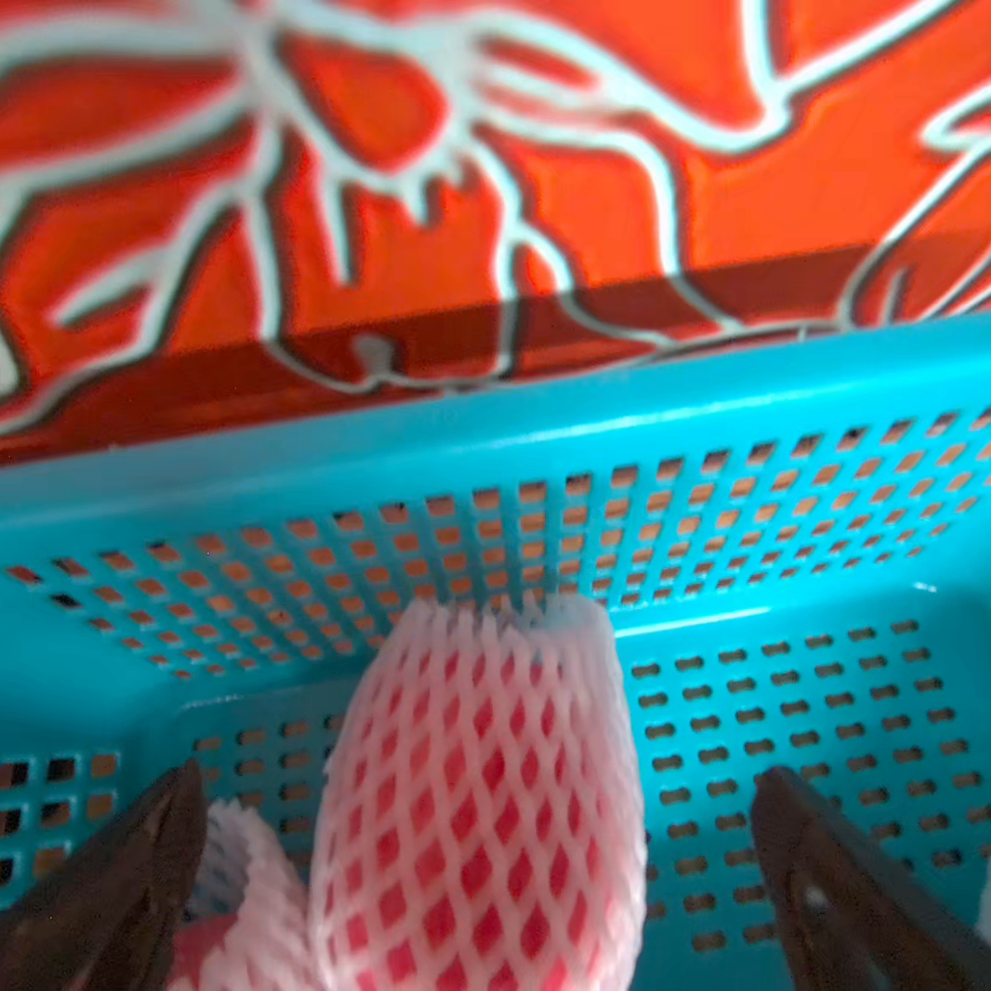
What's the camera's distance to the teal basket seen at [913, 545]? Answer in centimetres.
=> It's 17.9 cm away.
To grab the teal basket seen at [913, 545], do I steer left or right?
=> Right for the teal basket seen at [913, 545].
